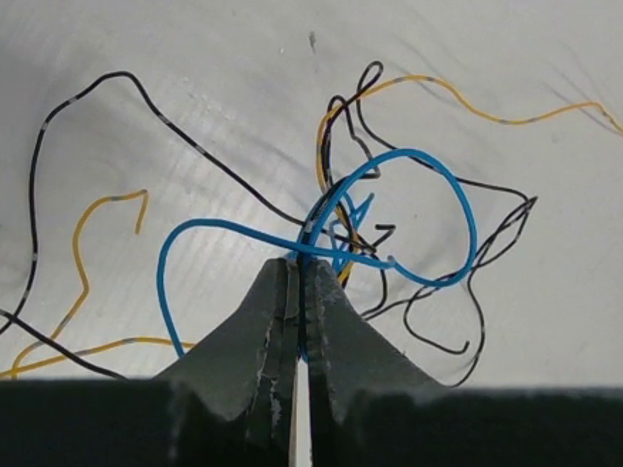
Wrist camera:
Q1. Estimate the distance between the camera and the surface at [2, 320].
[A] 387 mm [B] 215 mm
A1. B

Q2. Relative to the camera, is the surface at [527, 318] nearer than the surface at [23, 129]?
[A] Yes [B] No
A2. B

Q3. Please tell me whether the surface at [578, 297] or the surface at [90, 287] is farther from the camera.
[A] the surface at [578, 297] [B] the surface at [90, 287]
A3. A

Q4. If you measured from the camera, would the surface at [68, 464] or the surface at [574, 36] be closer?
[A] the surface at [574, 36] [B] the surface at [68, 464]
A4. B

